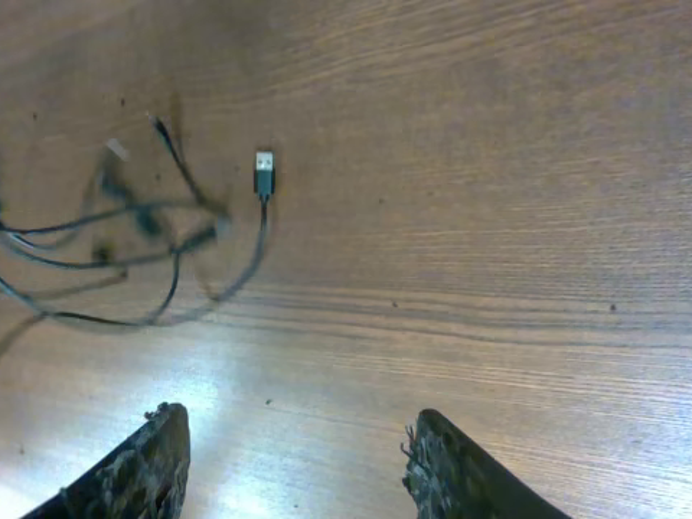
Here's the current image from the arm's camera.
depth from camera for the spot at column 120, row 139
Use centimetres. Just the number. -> 40.3
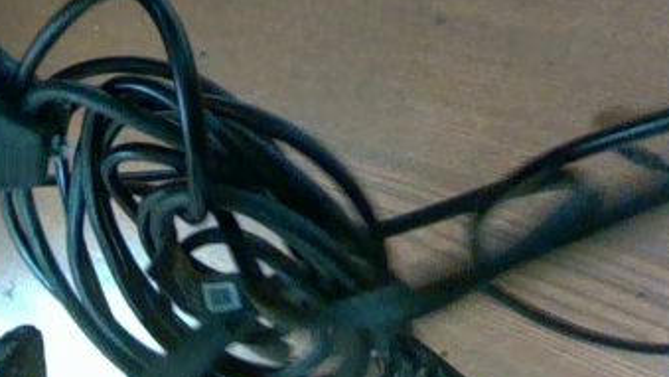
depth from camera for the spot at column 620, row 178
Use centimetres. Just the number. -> 35.2
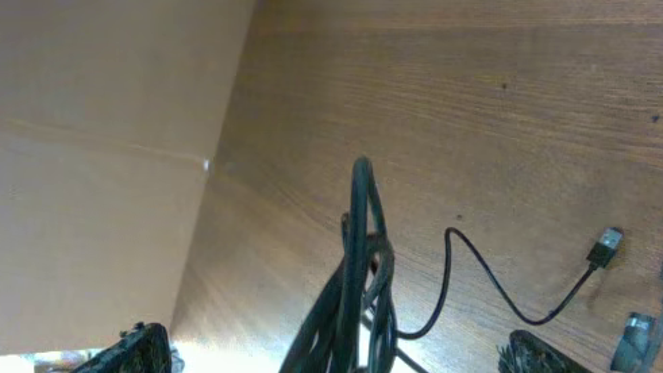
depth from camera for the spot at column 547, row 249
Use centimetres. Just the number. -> 35.7
